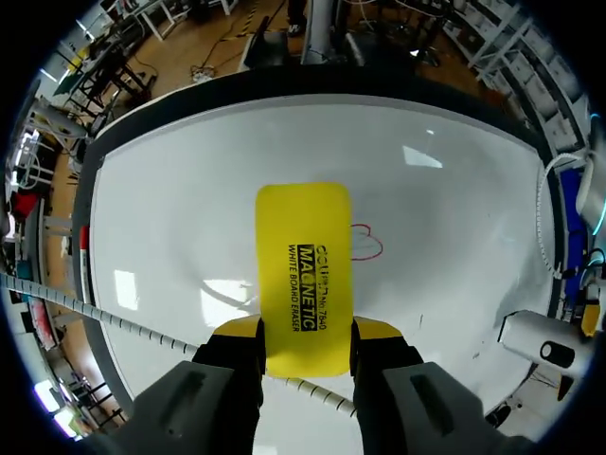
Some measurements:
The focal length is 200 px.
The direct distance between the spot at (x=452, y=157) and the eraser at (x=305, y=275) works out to 8 in.
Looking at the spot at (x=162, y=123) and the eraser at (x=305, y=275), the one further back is the spot at (x=162, y=123).
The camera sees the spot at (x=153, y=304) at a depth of 6 in.
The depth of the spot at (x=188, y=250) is 7 in.
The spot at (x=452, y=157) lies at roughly 7 in from the camera.
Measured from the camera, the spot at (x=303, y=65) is 7 in away.
